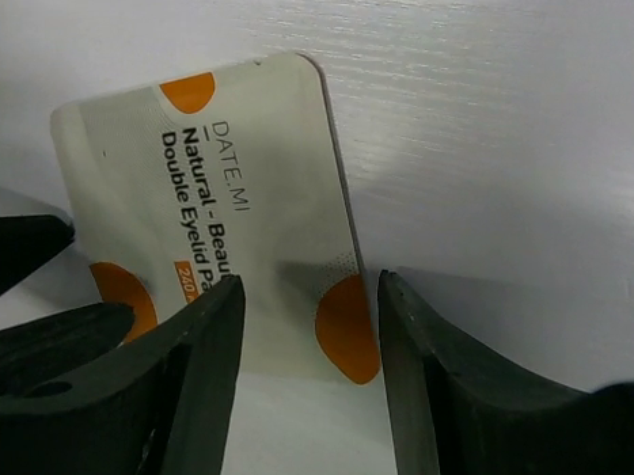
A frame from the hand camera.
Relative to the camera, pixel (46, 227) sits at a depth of 19.9cm.
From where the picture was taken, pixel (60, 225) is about 20.2cm away.
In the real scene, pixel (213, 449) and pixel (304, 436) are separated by 7.5cm, point to point.
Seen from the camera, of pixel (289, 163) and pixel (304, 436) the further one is pixel (304, 436).
